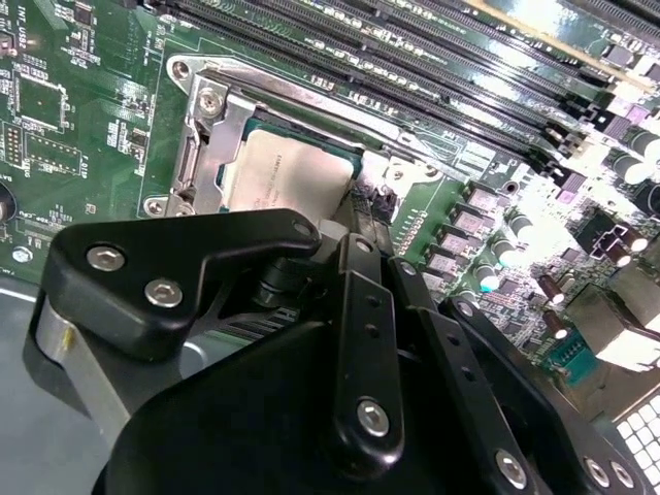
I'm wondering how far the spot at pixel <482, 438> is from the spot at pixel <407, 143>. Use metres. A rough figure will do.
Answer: 0.10 m
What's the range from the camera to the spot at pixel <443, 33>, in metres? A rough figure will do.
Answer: 0.13 m
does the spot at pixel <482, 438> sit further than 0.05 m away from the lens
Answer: Yes
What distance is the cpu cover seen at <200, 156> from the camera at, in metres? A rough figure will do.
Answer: 0.15 m
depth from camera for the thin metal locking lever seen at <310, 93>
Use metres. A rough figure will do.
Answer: 0.14 m
